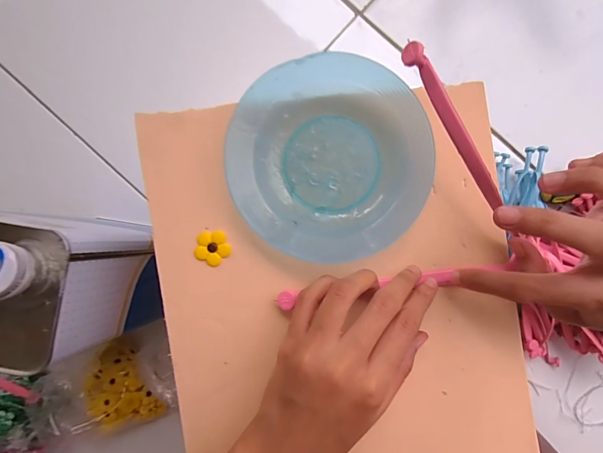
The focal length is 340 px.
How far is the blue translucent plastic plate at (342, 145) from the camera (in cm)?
22.9
